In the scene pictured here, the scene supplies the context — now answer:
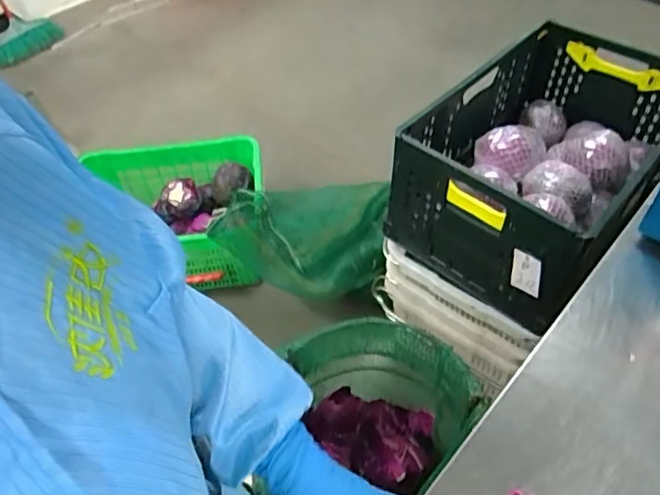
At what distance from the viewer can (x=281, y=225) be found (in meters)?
1.51

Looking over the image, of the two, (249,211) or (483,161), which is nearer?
(483,161)

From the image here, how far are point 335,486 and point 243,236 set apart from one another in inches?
43.19

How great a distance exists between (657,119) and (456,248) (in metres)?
0.63

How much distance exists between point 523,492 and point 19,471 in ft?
1.74

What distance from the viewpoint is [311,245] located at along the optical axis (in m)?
1.53

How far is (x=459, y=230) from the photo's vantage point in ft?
3.48

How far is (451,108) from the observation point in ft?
3.74

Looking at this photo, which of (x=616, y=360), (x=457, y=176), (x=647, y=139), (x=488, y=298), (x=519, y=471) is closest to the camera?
(x=519, y=471)

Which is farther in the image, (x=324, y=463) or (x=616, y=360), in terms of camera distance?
(x=616, y=360)

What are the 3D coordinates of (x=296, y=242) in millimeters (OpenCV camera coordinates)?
(-94, -15, 1516)

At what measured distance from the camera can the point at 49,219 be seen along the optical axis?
9.57 inches

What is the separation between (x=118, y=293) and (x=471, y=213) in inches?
32.33

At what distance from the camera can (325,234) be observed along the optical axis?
1540mm

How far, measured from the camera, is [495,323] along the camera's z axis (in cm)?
114.5

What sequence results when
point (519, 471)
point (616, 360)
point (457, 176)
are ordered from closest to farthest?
point (519, 471) < point (616, 360) < point (457, 176)

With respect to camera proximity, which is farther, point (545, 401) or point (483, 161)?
point (483, 161)

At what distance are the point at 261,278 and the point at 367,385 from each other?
0.53 meters

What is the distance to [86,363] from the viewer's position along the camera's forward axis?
23.0 centimetres

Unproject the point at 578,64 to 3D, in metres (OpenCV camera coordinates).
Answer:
(0.599, -0.442, 1.305)

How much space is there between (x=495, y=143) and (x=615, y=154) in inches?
9.75

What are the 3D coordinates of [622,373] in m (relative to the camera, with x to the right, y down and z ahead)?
(0.358, 0.154, 0.676)

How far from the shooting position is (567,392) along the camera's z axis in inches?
25.47
